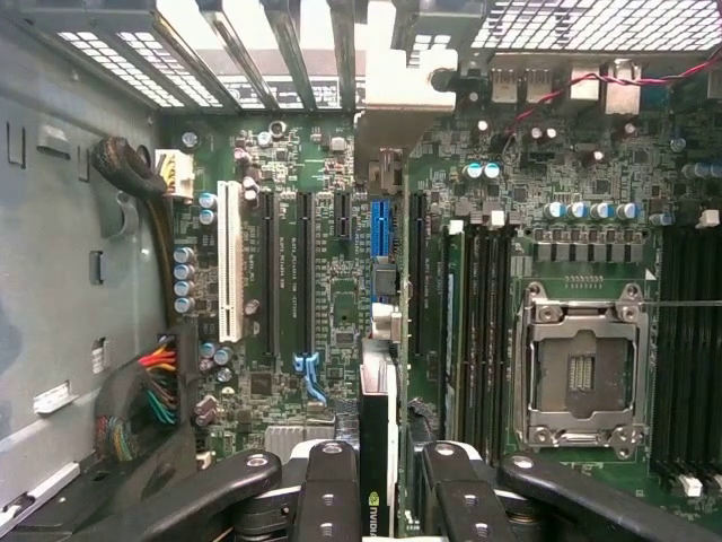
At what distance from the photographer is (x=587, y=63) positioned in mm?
215

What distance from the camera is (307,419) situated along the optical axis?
253 millimetres

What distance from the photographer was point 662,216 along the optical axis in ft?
0.79

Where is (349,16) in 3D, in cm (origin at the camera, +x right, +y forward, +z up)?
(-0.3, 14.0, 8.2)

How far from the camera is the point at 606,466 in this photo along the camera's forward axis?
25.7 centimetres

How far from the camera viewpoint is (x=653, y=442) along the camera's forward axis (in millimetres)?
254

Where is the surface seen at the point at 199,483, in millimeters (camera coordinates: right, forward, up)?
(-32, 89, -42)

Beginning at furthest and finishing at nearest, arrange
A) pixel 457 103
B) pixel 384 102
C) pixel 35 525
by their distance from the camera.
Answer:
pixel 457 103, pixel 35 525, pixel 384 102

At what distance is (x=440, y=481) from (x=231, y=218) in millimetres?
182

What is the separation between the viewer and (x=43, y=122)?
6.17 inches

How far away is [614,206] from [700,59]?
7.7 centimetres

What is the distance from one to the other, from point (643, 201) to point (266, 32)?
218 millimetres

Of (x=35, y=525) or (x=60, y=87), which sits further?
(x=60, y=87)

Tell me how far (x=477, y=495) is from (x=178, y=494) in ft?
0.19

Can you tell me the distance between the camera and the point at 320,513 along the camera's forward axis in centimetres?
7.9

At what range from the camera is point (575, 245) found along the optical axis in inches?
9.52

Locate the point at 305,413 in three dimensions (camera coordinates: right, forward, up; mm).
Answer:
(-31, 254, -79)

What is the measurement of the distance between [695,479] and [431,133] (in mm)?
240

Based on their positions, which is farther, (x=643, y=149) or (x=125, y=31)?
(x=643, y=149)

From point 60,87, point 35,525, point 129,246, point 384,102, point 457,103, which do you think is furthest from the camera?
point 457,103

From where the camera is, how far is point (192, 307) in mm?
247

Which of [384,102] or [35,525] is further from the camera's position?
[35,525]
